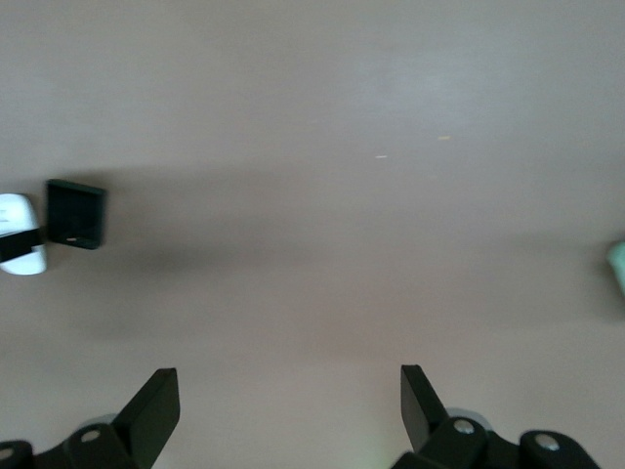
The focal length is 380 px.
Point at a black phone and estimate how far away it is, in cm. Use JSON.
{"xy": [74, 204], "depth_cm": 49.1}
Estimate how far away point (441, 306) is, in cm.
54.2
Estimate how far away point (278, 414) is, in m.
0.593
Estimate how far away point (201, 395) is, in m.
0.584
